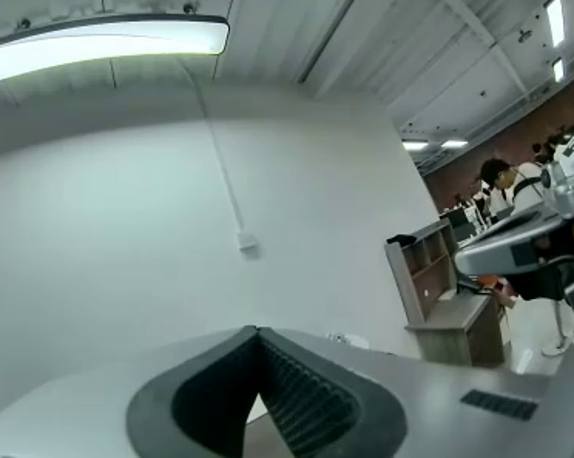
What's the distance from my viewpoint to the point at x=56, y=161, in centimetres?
around 87.9 cm
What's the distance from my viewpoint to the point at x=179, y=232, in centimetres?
around 109.9 cm
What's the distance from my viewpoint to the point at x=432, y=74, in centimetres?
around 233.9 cm
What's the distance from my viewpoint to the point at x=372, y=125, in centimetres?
around 213.4 cm
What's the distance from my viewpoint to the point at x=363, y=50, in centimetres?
around 172.6 cm
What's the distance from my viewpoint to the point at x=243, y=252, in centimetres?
around 121.6 cm
